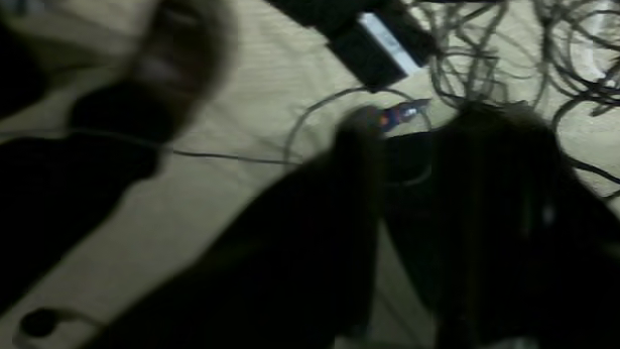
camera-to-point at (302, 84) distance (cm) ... 63.7
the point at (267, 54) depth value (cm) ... 63.2
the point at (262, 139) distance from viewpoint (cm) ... 70.9
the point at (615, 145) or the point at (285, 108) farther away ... point at (285, 108)
